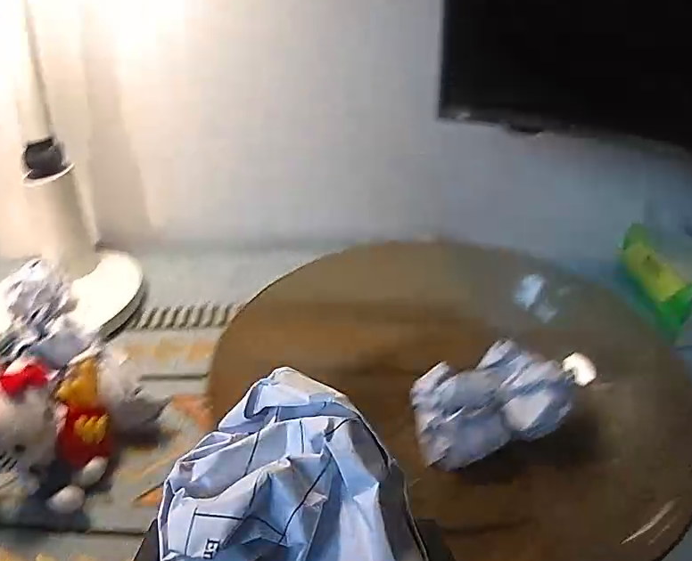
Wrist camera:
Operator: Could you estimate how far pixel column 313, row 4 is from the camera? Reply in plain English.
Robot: The range from the camera to pixel column 313, row 4 is 15.9 inches.
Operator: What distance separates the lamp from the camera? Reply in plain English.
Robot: The distance between the lens and the lamp is 15.4 inches.
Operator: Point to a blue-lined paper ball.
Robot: column 294, row 535
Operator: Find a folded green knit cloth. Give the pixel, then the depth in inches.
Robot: There isn't a folded green knit cloth in this view.
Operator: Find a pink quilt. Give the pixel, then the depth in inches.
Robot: I can't find the pink quilt in this picture.
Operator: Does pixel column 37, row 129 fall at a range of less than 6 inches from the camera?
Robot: nope
